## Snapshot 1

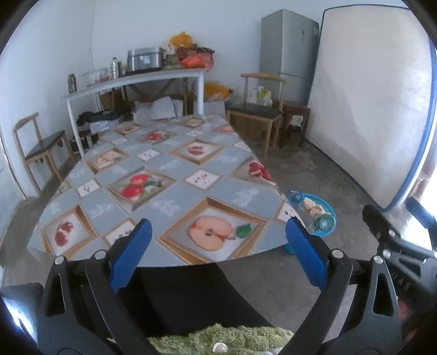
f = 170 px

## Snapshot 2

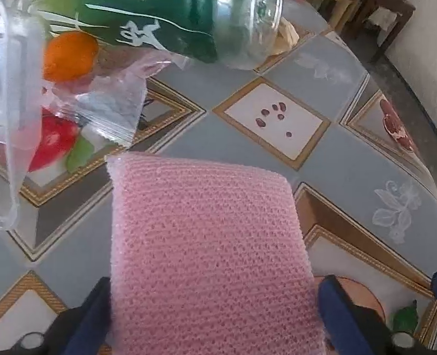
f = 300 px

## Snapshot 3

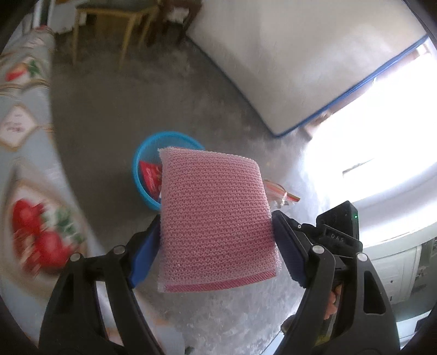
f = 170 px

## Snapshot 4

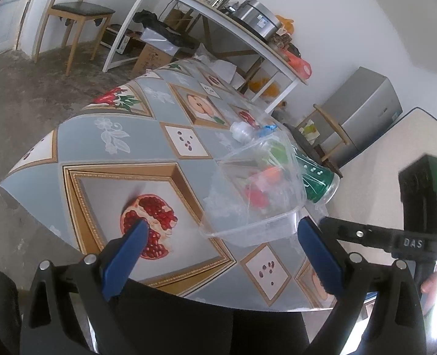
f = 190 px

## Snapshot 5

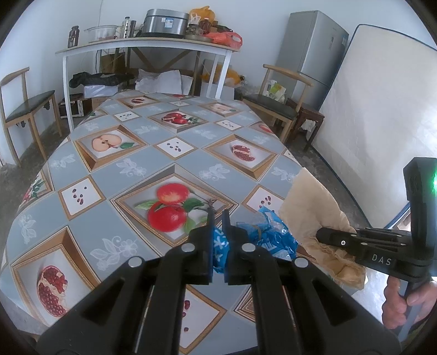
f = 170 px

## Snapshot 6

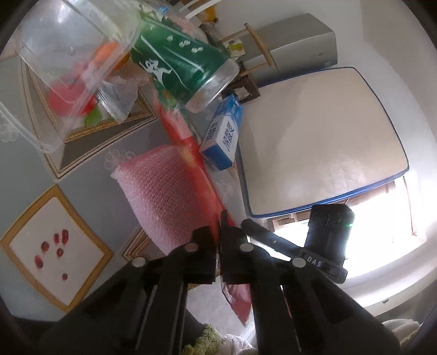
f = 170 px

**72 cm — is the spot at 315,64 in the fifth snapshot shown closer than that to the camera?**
No.

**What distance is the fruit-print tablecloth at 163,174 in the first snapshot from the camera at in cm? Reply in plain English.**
It's about 38.1 cm away.

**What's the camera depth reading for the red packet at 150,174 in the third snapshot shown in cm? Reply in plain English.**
Estimated at 46.8 cm.

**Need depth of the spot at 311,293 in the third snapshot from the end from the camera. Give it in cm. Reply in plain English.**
The camera is 21.9 cm from the spot at 311,293 in the third snapshot from the end.

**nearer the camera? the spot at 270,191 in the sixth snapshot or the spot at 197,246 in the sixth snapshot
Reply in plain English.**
Going with the spot at 197,246 in the sixth snapshot.

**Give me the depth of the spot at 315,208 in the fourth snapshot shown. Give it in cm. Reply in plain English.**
That's 43.1 cm.

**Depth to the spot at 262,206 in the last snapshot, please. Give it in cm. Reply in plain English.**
It's 154.0 cm away.

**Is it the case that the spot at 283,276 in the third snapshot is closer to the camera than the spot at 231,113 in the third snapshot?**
Yes.

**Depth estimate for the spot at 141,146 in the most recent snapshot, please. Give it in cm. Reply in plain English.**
It's 15.5 cm away.

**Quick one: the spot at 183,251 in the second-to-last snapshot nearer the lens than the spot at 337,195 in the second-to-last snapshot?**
Yes.

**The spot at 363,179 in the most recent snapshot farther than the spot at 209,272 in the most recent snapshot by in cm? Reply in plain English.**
106.6 cm, approximately.

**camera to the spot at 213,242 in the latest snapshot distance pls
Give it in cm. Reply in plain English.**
Looks like 9.0 cm.

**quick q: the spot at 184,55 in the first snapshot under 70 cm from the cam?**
No.

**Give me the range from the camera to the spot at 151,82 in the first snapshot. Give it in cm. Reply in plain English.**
Estimated at 196.4 cm.

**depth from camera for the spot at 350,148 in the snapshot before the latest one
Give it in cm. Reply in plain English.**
Approximately 124.5 cm.

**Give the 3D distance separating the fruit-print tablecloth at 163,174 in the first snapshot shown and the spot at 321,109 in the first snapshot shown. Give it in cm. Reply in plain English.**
Close to 185.0 cm.

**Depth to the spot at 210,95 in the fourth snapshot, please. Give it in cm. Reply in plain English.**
About 45.9 cm from the camera.

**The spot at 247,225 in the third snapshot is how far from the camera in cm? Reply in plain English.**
I'd estimate 10.9 cm.

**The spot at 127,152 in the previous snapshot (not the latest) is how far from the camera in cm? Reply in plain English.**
Around 28.7 cm.

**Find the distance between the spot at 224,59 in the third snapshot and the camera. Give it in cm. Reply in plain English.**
The camera is 111.7 cm from the spot at 224,59 in the third snapshot.

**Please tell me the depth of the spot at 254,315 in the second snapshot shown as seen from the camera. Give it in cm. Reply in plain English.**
10.1 cm from the camera.

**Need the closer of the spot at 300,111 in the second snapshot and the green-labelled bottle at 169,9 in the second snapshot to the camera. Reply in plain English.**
The green-labelled bottle at 169,9 in the second snapshot is in front.

